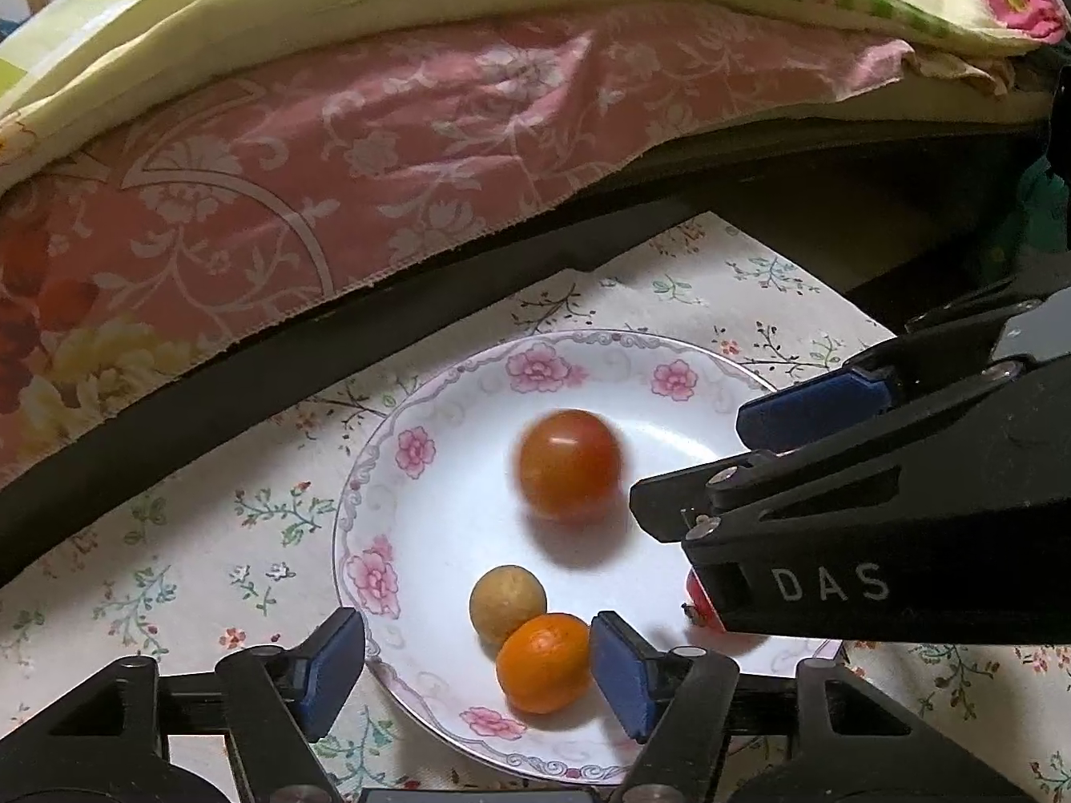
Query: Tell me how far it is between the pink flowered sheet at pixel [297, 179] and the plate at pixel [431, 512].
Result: roughly 6.0 in
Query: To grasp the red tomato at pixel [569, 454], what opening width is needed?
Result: roughly 1.4 in
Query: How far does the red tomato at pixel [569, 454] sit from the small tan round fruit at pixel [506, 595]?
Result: roughly 2.0 in
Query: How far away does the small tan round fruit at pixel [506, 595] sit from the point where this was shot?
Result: roughly 7.2 in
